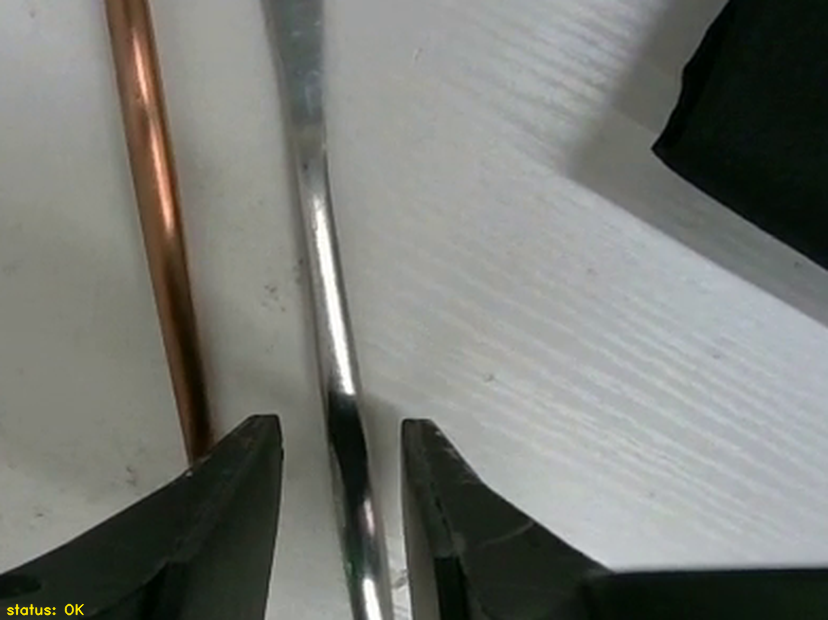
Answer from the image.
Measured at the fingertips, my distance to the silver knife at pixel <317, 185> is 4.5 centimeters.
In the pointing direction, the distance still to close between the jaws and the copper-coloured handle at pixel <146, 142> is 3.7 centimeters.
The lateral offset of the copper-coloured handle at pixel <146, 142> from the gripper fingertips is 3.6 centimeters to the left.
